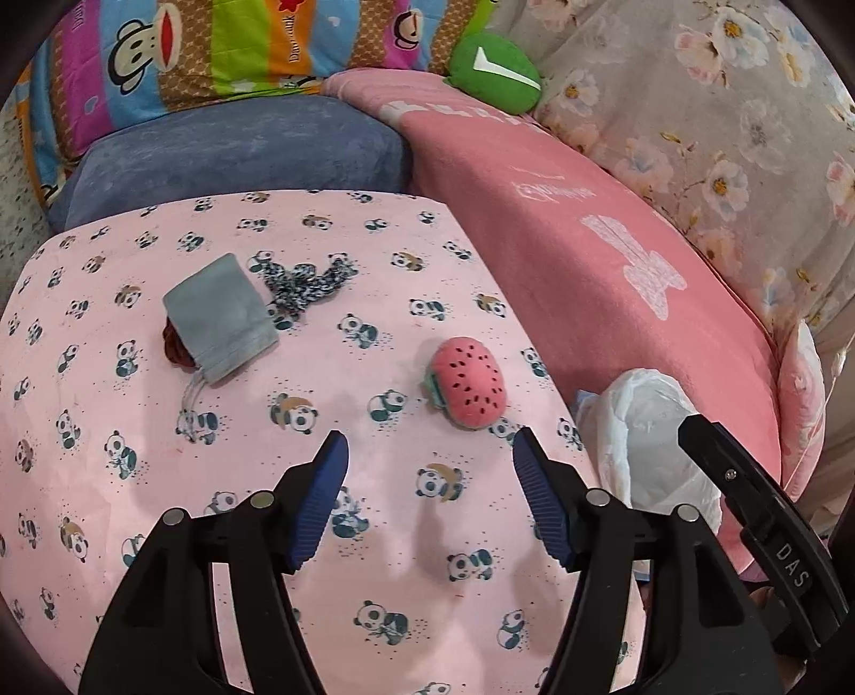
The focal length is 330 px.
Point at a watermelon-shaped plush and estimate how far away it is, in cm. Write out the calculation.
Pixel: (464, 382)
Opposite edges: (446, 341), (485, 426)
Size in pixels = sqrt((485 - 446)^2 + (426 - 341)^2) = 94 px
True size ≈ 7.3 cm
Depth = focal length * true size / size in pixels = 330 * 7.3 / 94 = 25.6 cm
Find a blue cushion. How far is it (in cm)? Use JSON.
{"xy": [298, 141], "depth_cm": 49.8}
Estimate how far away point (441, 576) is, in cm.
18.4
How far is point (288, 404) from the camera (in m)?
0.223
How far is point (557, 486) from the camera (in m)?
0.084
